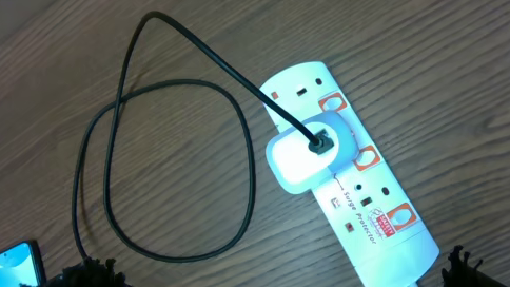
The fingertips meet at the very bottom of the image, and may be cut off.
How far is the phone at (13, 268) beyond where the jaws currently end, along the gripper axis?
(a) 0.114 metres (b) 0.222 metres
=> b
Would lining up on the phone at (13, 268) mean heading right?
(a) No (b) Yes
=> a
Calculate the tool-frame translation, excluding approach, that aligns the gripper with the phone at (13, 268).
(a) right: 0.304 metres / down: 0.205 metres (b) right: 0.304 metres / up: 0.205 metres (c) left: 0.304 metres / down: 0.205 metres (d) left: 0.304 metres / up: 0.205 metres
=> c
